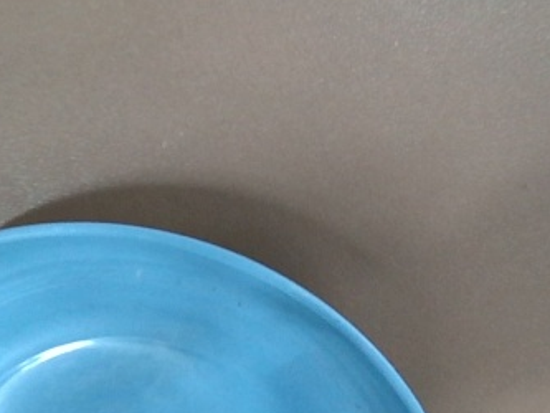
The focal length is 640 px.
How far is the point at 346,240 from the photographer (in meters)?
0.182

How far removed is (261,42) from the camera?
17.5cm

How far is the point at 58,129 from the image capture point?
183 millimetres

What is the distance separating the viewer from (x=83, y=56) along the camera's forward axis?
0.588 ft

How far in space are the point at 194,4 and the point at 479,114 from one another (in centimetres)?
8.2

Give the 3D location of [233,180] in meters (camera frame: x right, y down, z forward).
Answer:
(-0.011, -0.007, 0.182)

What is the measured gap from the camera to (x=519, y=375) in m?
0.185

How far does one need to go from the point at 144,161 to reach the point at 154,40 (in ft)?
0.106

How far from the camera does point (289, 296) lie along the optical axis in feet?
0.533

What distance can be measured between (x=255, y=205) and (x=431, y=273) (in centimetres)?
5.4

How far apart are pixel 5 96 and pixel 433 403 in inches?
6.00

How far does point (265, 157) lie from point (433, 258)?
56 millimetres

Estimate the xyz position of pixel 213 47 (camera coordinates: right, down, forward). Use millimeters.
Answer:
(-16, -42, 176)

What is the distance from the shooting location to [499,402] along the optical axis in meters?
0.187

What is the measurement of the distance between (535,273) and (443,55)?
67mm

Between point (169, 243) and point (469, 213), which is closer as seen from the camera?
point (169, 243)

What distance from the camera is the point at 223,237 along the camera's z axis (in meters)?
0.185

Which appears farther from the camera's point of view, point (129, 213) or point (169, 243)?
point (129, 213)

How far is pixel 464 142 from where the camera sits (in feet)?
0.574

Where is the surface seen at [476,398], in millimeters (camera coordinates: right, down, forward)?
(61, 59, 187)
